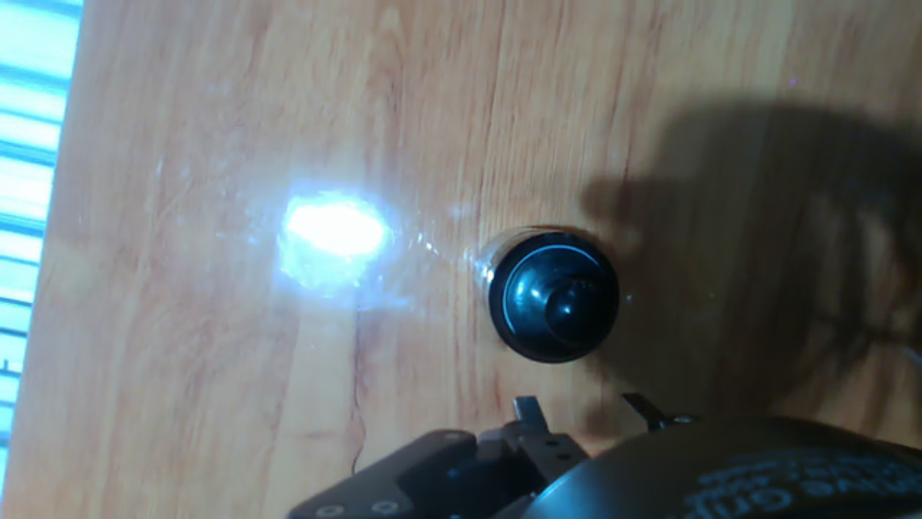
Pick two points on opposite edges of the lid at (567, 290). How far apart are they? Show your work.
Real span ≈ 6.1 cm
Edges: (497, 326), (611, 269)
Span in the image = √((611 - 497)² + (326 - 269)²) = 127 px
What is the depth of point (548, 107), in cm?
42.1
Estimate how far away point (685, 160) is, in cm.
42.8
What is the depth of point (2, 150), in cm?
40.9
